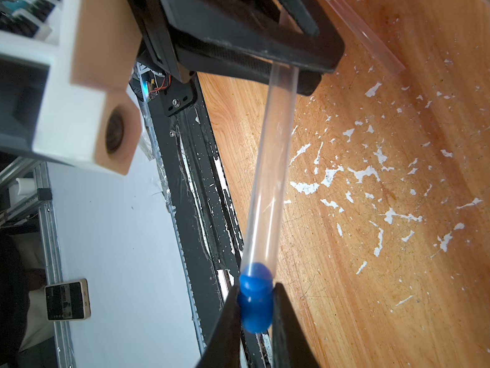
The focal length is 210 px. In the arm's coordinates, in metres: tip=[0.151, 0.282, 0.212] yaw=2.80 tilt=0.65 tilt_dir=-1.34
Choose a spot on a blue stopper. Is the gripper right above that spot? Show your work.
Blue stopper: pixel (256, 298)
Going straight down, the gripper lands at: (258, 295)
Offset right in the picture ≈ 0.005 m
Offset up in the picture ≈ 0.005 m
Picture right, in the arm's axes = (cos(yaw), sin(yaw)) = (cos(2.80), sin(2.80)) = (-0.942, 0.335)
Picture up, in the arm's axes = (-sin(yaw), cos(yaw)) = (-0.335, -0.942)
Move = offset right × picture right + offset up × picture up = 0.005 × (-0.942, 0.335) + 0.005 × (-0.335, -0.942) = (-0.006, -0.003) m
New position = tip + move = (0.151, 0.282) + (-0.006, -0.003) = (0.145, 0.279) m
Distance to move = √((-0.006)² + (-0.003)²) = 0.007 m
Lined up (within 0.02 m)? 0.007 < 0.02, so yes
